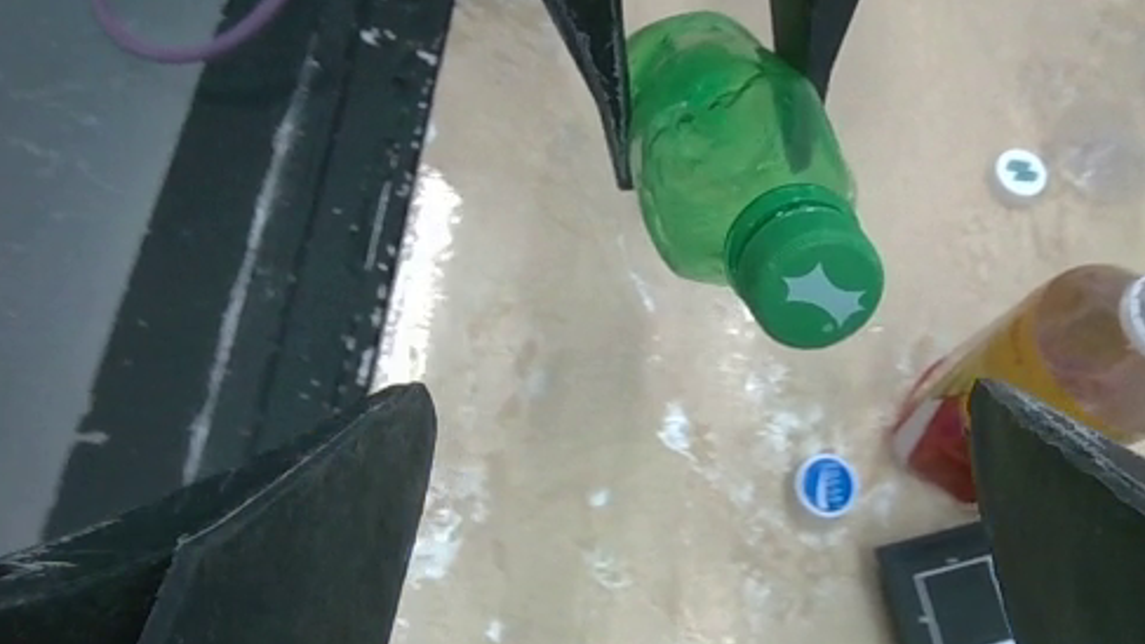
Is the green cap located at (807,269) the wrong answer to 'which is more to the right in this image, the green cap located at (807,269) or the amber-brown plastic bottle located at (1103,344)?'
Answer: yes
If you traced a finger across the picture starting from its left side, would it hit the green cap located at (807,269) after the amber-brown plastic bottle located at (1103,344)?
Answer: no
Using a depth slice that isolates whichever of the amber-brown plastic bottle located at (1103,344) and the green cap located at (807,269) is nearer, would the slice contain the green cap located at (807,269)?
Answer: yes
